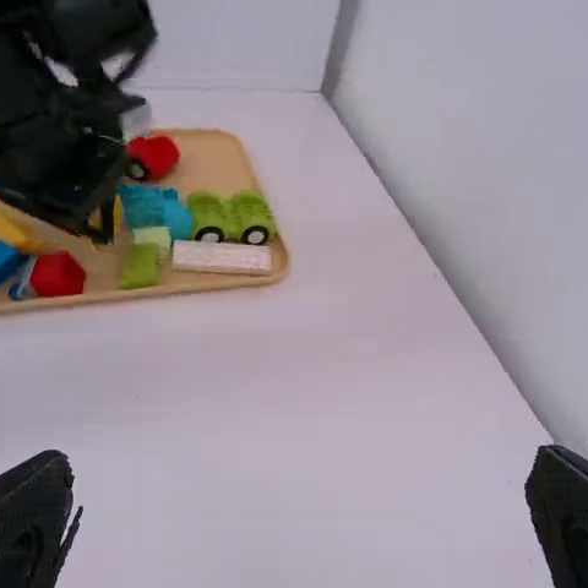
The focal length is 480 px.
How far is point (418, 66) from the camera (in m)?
0.588
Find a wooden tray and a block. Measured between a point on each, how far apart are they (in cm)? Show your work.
Wooden tray: pixel (216, 164), depth ≈ 59.2 cm
Block: pixel (194, 256), depth ≈ 46.8 cm
Offset in the image plane ≈ 12.5 cm
Depth offset = 59.2 − 46.8 = 12.4 cm
Distance = √(offset in the image plane² + depth offset²) = √(12.5² + 12.4²) = 17.6 cm
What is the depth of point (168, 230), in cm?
45.6
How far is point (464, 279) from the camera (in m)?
0.552
